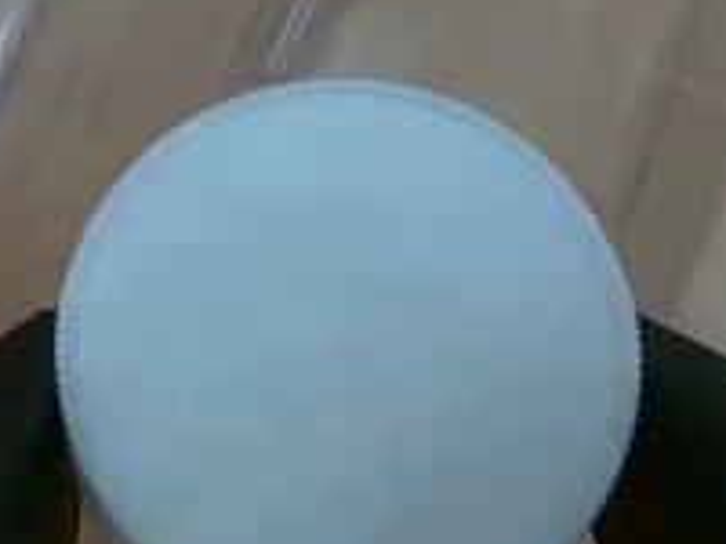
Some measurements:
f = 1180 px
Could you estimate how far the white-capped medicine bottle at (x=350, y=360) is from the camera in millimeters? A rough figure will do. Answer in a sentence. Answer: The white-capped medicine bottle at (x=350, y=360) sits 89 mm from the camera.
How far is point (x=517, y=480) from me, looking through this camera in millimeters? A rough figure will do. Tell me briefly. Answer: The z-distance from the camera to point (x=517, y=480) is 89 mm.
the depth at point (x=186, y=429) in millimeters? A rough figure will do. Tell me briefly. Answer: Along the camera's viewing axis, point (x=186, y=429) is 88 mm out.
Say whether point (x=499, y=375) is located less than 130 mm from the camera that shot this. Answer: Yes
